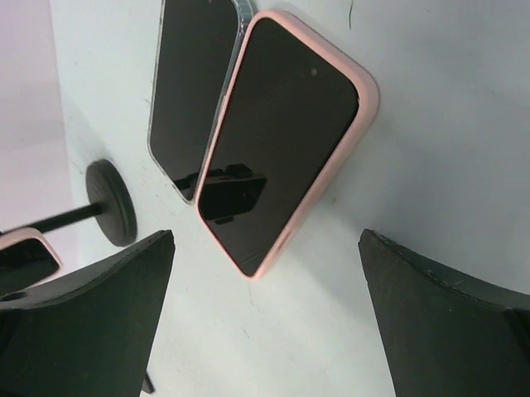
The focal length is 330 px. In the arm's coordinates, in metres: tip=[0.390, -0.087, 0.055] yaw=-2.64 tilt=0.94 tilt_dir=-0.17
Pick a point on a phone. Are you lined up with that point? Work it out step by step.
Phone: at (301, 105)
Going straight down, the gripper lands at: (308, 219)
Offset right in the image ≈ -0.001 m
Offset up in the image ≈ 0.058 m
Image right, in the arm's axes = (cos(yaw), sin(yaw)) = (cos(-2.64), sin(-2.64)) = (-0.877, -0.481)
Image up, in the arm's axes = (-sin(yaw), cos(yaw)) = (0.481, -0.877)
Move = offset right · image right + offset up · image up = -0.001 · (-0.877, -0.481) + 0.058 · (0.481, -0.877) = (0.029, -0.050) m
New position = tip + move = (0.390, -0.087) + (0.029, -0.050) = (0.419, -0.137) m
Length of the move = √(0.029² + (-0.050)²) = 0.058 m
Lined up (within 0.02 m)? 0.058 ≥ 0.02, so no
